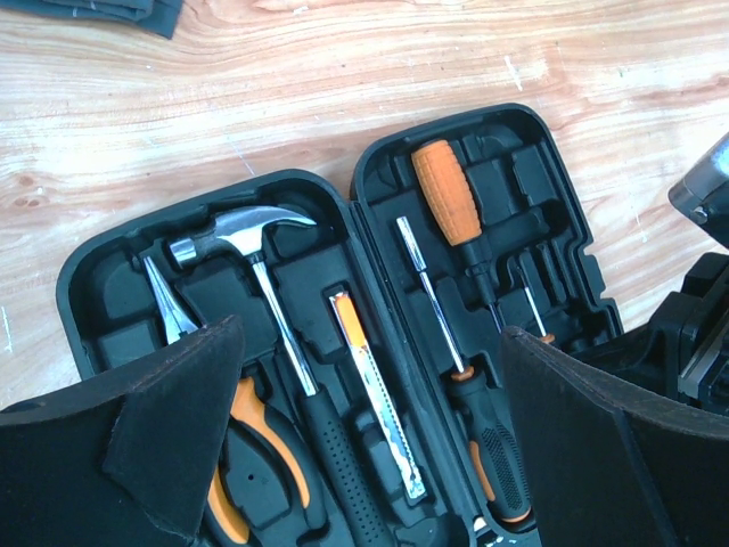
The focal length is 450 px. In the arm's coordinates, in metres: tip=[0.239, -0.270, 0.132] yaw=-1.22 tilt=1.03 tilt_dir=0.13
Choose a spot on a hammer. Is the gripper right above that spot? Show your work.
Hammer: at (234, 233)
Spot straight below the gripper: (311, 330)
Offset right in the picture ≈ -0.042 m
Offset up in the picture ≈ 0.048 m
Picture right, in the arm's axes = (cos(yaw), sin(yaw)) = (cos(-1.22), sin(-1.22)) = (0.344, -0.939)
Picture up, in the arm's axes = (-sin(yaw), cos(yaw)) = (0.939, 0.344)
Move = offset right · picture right + offset up · picture up = -0.042 · (0.344, -0.939) + 0.048 · (0.939, 0.344) = (0.031, 0.056) m
Target = tip + move = (0.239, -0.270) + (0.031, 0.056) = (0.270, -0.214) m
Length of the move = √(0.031² + 0.056²) = 0.064 m
Lined up (within 0.02 m)? 0.064 ≥ 0.02, so no
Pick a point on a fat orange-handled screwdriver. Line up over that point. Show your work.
Fat orange-handled screwdriver: at (439, 171)
Spot straight below the gripper: (311, 330)
Offset right in the picture ≈ 0.071 m
Offset up in the picture ≈ 0.094 m
Picture right, in the arm's axes = (cos(yaw), sin(yaw)) = (cos(-1.22), sin(-1.22)) = (0.344, -0.939)
Picture up, in the arm's axes = (-sin(yaw), cos(yaw)) = (0.939, 0.344)
Move = offset right · picture right + offset up · picture up = 0.071 · (0.344, -0.939) + 0.094 · (0.939, 0.344) = (0.113, -0.034) m
Target = tip + move = (0.239, -0.270) + (0.113, -0.034) = (0.352, -0.304) m
Length of the move = √(0.113² + (-0.034)²) = 0.118 m
Lined up before the move (within 0.02 m)? 0.118 ≥ 0.02, so no
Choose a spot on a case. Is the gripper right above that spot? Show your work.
Case: at (538, 234)
Spot straight below the gripper: (311, 330)
Offset right in the picture ≈ 0.159 m
Offset up in the picture ≈ 0.070 m
Picture right, in the arm's axes = (cos(yaw), sin(yaw)) = (cos(-1.22), sin(-1.22)) = (0.344, -0.939)
Picture up, in the arm's axes = (-sin(yaw), cos(yaw)) = (0.939, 0.344)
Move = offset right · picture right + offset up · picture up = 0.159 · (0.344, -0.939) + 0.070 · (0.939, 0.344) = (0.120, -0.125) m
Target = tip + move = (0.239, -0.270) + (0.120, -0.125) = (0.359, -0.395) m
Length of the move = √(0.120² + (-0.125)²) = 0.173 m
Lined up (within 0.02 m)? 0.173 ≥ 0.02, so no
